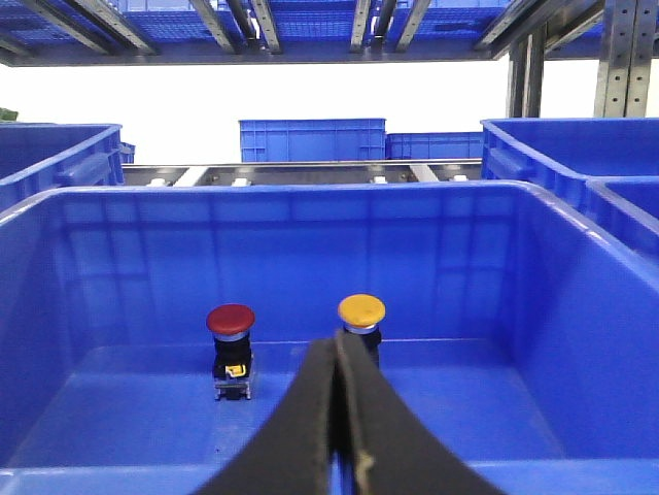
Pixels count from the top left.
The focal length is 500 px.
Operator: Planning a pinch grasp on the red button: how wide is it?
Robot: About 37 mm.
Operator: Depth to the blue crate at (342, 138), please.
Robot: About 1331 mm.
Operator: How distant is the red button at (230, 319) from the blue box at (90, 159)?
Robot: About 337 mm.
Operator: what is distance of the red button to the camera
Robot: About 398 mm.
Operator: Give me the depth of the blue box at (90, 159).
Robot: About 609 mm.
